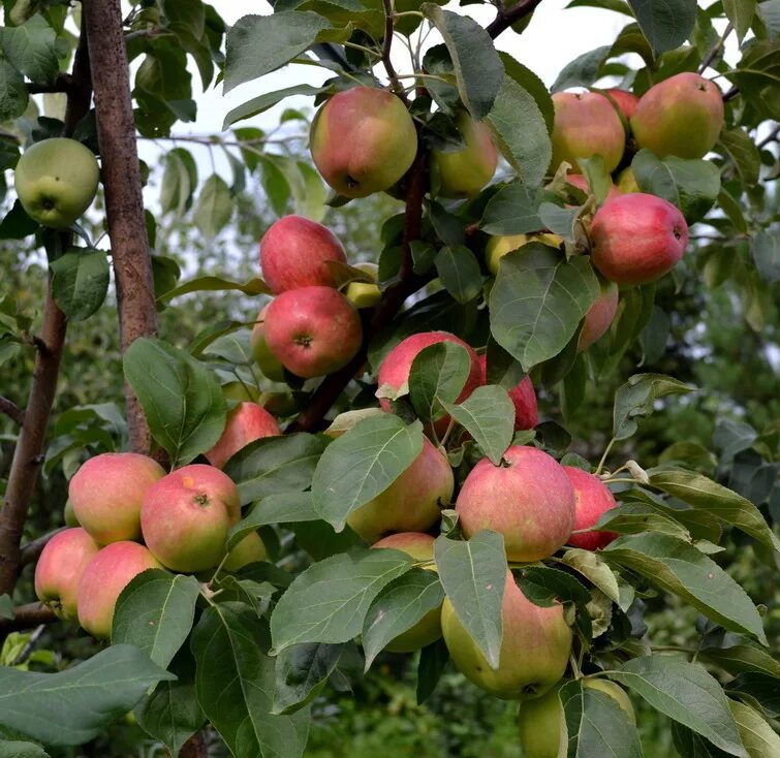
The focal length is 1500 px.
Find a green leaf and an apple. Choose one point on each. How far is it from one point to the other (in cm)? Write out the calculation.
Green leaf: pixel (688, 578), depth ≈ 79.7 cm
Apple: pixel (518, 649), depth ≈ 81.7 cm
Gap in the image plane ≈ 9.8 cm
Depth gap = 81.7 - 79.7 = 2.0 cm
Total distance = √(gap in the image plane² + depth gap²) = √(9.8² + 2.0²) = 10.0 cm
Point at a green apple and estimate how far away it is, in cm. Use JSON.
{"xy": [57, 181], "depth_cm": 104.7}
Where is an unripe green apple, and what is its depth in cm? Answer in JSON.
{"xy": [363, 140], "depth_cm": 90.8}
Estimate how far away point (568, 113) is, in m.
1.03
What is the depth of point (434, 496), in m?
0.86
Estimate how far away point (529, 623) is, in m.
0.82
